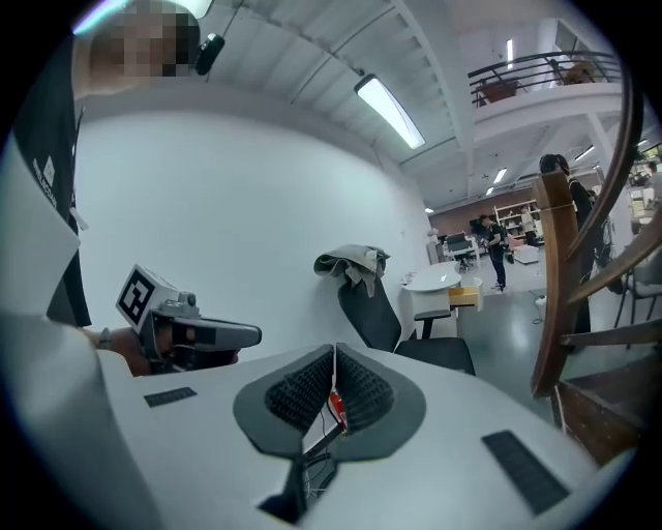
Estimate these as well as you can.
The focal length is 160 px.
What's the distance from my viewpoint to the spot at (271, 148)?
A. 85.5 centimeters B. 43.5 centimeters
A

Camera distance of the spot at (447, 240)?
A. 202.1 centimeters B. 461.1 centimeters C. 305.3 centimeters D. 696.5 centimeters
B

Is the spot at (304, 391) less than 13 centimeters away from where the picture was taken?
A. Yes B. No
A

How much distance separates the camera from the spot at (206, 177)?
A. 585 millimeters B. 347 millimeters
A

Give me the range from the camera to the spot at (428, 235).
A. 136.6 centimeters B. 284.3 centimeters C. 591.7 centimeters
B

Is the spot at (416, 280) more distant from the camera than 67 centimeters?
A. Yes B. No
A

